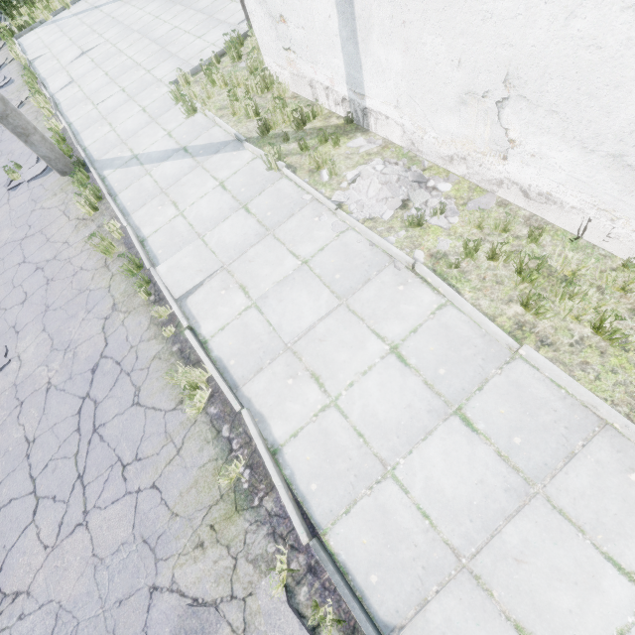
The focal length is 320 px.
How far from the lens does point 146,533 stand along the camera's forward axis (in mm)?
3822

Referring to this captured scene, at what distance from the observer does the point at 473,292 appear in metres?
4.15

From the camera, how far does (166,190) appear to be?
6.93 m

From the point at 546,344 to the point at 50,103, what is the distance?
15.8 metres

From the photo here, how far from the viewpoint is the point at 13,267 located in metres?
7.07

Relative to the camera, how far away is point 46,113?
1034 centimetres

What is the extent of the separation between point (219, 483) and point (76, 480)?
2.18m

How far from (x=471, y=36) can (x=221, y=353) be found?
16.4 feet

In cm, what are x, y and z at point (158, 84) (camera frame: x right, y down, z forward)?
(-476, -696, 950)

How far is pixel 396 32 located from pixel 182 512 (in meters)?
6.78

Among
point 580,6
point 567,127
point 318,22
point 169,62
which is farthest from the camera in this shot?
point 169,62

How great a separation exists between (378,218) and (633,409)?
384cm

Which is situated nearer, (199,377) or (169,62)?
(199,377)

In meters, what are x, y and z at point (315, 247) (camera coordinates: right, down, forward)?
(-0.04, -1.14, 5.16)

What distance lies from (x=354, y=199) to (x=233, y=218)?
2.29 metres

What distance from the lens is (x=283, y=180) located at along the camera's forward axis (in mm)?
6113

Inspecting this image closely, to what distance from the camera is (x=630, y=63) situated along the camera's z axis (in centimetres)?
272

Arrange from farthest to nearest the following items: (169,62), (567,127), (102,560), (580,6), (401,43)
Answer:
(169,62) > (401,43) > (102,560) > (567,127) > (580,6)

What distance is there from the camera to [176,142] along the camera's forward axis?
7746 millimetres

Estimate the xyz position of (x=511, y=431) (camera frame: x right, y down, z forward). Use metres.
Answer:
(2.05, 1.20, 3.36)

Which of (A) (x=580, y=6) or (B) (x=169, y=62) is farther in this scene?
(B) (x=169, y=62)

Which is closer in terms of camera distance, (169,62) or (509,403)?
(509,403)

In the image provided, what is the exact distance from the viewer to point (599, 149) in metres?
3.31
